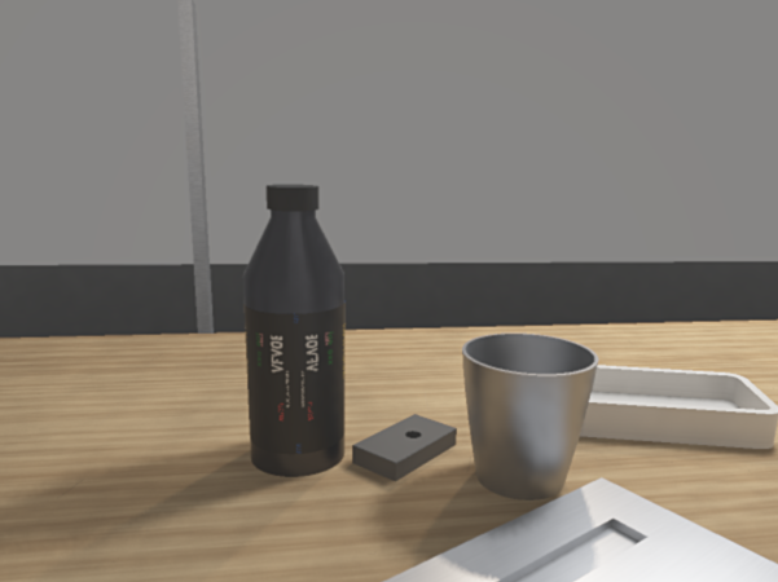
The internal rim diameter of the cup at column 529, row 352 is 7.4 cm.
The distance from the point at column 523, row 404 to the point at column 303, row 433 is 13.1 cm.
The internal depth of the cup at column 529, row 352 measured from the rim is 7.7 cm.
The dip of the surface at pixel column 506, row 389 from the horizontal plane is 84 degrees.
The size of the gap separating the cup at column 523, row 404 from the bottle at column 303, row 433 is 7.2 cm.
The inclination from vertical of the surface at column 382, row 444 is 90 degrees.
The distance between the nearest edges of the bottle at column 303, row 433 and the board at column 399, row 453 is 0.7 cm.
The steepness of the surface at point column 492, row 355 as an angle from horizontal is 84 degrees.
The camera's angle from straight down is 77 degrees.
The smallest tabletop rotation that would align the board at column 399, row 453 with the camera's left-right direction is 50 degrees.
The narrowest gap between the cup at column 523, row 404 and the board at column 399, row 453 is 2.4 cm.
